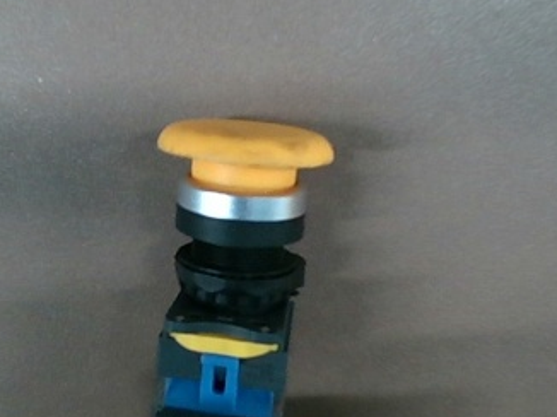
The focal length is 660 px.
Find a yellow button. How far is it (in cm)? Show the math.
Position in the image: (243, 158)
Endpoints: (187, 157), (332, 157)
Apparent size = 332 - 187 = 145 px
True size: about 3.1 cm
Depth = focal length * true size / apparent size = 660 * 3.1 / 145 = 14.1 cm
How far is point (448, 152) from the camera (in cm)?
16.1
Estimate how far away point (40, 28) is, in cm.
16.5
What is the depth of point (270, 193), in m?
0.139
